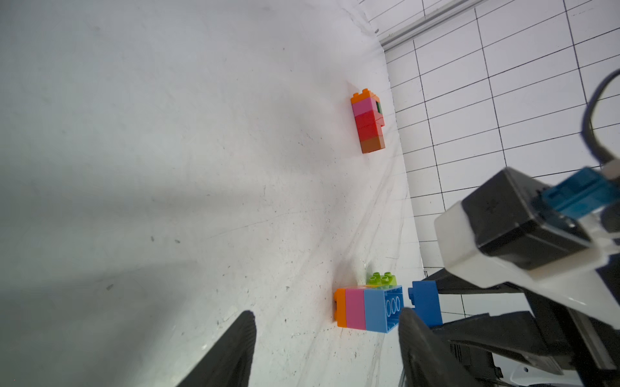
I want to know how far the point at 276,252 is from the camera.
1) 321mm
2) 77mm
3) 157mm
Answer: 3
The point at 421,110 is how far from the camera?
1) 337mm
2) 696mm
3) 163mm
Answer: 2
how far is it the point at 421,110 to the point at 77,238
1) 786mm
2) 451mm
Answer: 1
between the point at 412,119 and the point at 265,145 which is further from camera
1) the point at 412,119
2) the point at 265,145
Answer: 1
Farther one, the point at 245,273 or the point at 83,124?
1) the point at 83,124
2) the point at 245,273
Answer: 2
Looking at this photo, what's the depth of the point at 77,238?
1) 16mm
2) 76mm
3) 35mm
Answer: 2
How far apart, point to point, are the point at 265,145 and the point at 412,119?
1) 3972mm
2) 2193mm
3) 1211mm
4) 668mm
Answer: 4
